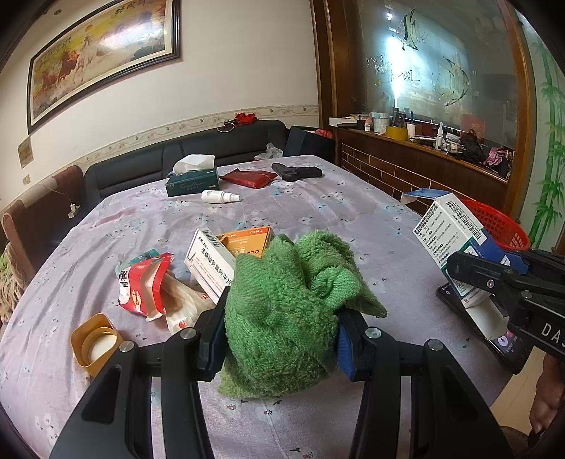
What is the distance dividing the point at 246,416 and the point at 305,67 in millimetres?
2138

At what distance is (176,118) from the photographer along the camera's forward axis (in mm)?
1463

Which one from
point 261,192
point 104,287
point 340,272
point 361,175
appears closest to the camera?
point 340,272

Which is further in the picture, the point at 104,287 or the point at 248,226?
the point at 248,226

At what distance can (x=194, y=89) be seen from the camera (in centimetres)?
137.6

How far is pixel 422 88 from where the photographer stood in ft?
2.209

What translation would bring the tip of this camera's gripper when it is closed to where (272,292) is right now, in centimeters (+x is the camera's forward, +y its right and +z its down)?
(-5.2, -0.3, -1.3)

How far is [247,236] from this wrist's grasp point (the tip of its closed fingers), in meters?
0.132

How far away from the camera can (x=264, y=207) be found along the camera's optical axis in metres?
0.440

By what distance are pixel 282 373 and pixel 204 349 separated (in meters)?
0.031

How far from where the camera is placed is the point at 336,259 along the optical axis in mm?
97

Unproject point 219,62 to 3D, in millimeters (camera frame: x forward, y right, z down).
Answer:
(1309, -511, -1413)

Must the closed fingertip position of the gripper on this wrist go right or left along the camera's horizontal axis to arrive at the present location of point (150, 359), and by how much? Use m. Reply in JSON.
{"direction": "left", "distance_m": 0.048}

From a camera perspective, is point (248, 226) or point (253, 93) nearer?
point (248, 226)

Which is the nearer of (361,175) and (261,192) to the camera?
(261,192)

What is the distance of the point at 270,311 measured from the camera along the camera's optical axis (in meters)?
0.076

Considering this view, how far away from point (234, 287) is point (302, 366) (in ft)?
0.137

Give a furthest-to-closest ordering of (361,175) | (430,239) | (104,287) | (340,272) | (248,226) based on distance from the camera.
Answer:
(361,175)
(248,226)
(104,287)
(430,239)
(340,272)

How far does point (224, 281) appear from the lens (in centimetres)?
20.4

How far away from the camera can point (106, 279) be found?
10.40 inches

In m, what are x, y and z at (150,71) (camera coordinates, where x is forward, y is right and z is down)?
(1.161, -1.082, -1.351)

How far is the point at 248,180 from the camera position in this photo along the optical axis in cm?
56.0

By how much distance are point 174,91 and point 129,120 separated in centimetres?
46.6

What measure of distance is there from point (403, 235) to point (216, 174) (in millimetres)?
455

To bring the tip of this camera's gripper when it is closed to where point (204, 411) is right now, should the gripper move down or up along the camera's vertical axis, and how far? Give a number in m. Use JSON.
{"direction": "down", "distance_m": 0.110}

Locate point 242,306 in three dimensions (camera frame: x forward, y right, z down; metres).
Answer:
(0.074, -0.014, 0.026)

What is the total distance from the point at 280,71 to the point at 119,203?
1669mm
